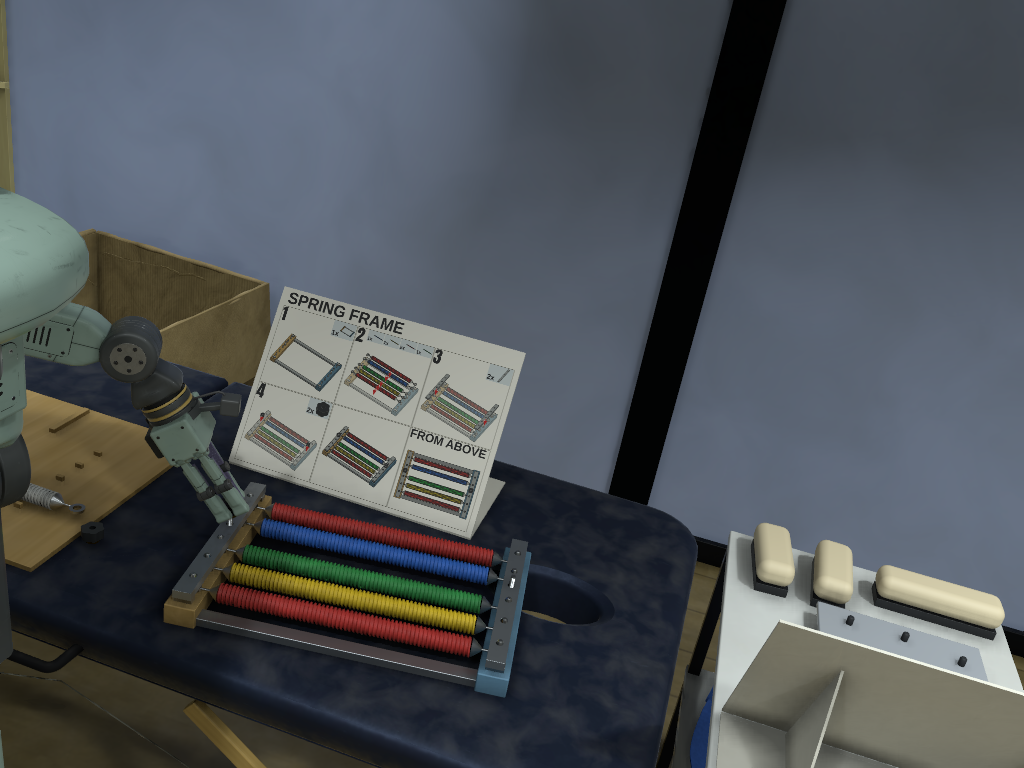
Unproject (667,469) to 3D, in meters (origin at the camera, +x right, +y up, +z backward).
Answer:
(0.452, -0.249, -2.754)

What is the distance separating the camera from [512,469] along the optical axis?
5.528 feet

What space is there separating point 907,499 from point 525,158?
1.40 metres

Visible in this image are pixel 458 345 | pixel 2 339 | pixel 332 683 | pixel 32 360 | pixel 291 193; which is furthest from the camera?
pixel 291 193

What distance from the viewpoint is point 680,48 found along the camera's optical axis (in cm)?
231.8

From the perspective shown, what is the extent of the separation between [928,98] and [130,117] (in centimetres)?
216.7

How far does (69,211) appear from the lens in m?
2.95

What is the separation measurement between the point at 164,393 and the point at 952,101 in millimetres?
1906

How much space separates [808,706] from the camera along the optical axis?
1119 millimetres

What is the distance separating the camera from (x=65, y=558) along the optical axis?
126.9cm

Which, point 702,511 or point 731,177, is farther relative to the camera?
point 702,511

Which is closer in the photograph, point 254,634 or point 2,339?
point 2,339

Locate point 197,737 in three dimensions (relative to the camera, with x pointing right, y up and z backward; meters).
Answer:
(-0.641, -0.720, -1.931)

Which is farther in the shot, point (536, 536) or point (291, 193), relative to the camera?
point (291, 193)

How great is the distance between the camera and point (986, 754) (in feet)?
3.51

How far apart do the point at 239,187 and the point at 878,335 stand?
182.9 cm

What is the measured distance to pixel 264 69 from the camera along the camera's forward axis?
2.61 m

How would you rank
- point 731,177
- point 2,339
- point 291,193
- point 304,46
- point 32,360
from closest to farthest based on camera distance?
point 2,339 < point 32,360 < point 731,177 < point 304,46 < point 291,193

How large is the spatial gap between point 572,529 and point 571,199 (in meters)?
1.23

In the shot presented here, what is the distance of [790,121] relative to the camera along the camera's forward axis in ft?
7.60

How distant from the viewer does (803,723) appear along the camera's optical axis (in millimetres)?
1118

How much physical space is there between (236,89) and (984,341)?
2.11 m

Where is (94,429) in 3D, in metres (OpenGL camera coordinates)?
(-0.684, -0.075, -1.551)
